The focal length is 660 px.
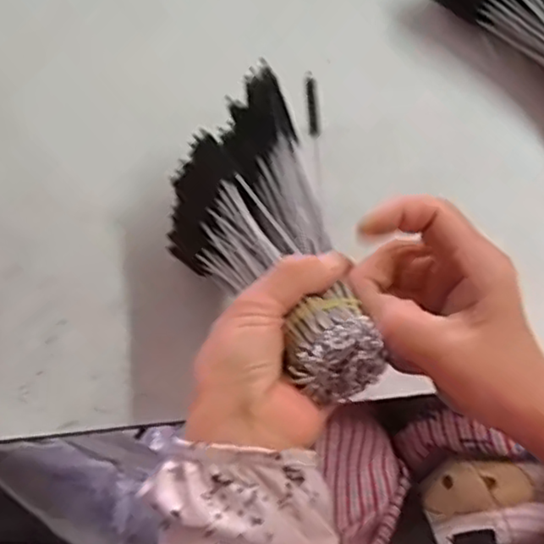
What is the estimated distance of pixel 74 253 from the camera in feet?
1.573

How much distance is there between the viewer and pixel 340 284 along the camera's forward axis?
0.326 metres

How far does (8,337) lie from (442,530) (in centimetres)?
31.6

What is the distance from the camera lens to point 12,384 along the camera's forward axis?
17.59 inches

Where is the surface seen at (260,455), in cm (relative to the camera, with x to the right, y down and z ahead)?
(-0.5, 7.7, 27.7)

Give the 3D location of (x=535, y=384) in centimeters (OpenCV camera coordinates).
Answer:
(12.6, 5.4, 31.2)

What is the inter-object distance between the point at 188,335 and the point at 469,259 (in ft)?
0.673

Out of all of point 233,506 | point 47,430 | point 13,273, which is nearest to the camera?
point 233,506

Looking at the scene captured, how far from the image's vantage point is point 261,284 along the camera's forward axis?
30.8 cm

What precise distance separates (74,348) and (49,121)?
0.175 m

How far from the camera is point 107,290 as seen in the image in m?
0.468

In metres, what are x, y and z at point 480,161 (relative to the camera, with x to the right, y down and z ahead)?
(0.152, -0.081, 0.482)

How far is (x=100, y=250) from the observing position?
478 millimetres

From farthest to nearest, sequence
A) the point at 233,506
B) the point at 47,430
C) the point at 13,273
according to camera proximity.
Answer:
the point at 13,273
the point at 47,430
the point at 233,506

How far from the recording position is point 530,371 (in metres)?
0.313

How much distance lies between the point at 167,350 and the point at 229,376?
160 millimetres

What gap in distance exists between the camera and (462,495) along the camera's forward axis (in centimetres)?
43.2

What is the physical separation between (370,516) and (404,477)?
4.8 cm

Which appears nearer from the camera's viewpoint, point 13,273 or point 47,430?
point 47,430

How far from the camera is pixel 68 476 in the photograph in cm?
64.4

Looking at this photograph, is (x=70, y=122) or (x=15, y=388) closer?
(x=15, y=388)

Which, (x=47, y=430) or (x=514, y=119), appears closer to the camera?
(x=47, y=430)

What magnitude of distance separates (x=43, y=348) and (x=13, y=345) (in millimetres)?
21
